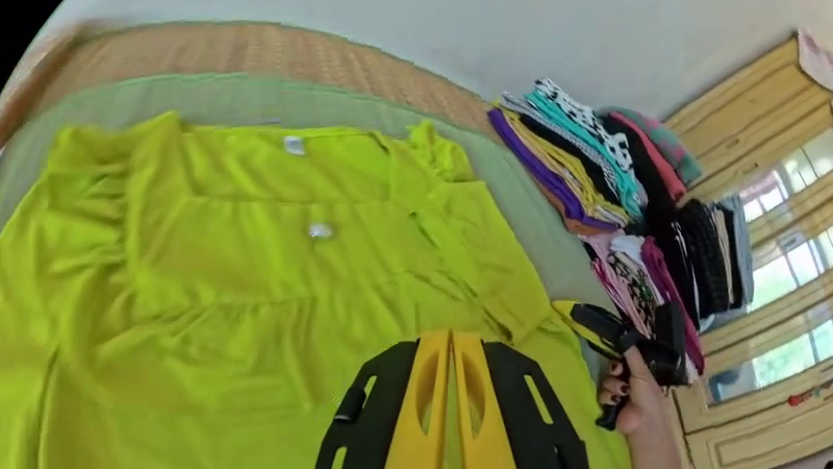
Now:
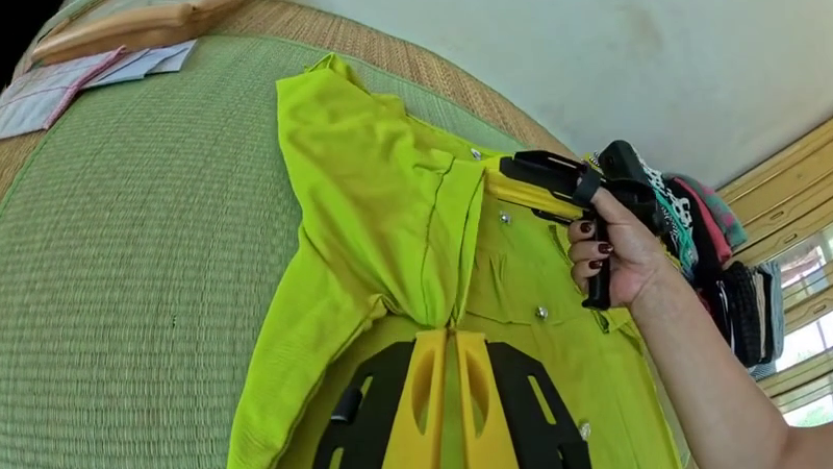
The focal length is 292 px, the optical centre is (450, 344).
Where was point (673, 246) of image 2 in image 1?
[611, 194]
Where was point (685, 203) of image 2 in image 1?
[622, 141]
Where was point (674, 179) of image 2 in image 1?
[610, 114]
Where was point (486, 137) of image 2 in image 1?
[328, 109]
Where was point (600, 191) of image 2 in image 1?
moved
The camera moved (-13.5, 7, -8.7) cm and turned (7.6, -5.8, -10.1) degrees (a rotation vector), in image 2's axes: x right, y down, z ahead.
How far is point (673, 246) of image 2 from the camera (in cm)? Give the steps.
In image 1: (611, 194)
Lens distortion: too large to triangulate
Estimated depth ≈ 60.2 cm
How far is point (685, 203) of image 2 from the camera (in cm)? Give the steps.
In image 1: (622, 141)
Lens distortion: too large to triangulate
Estimated depth ≈ 55.9 cm
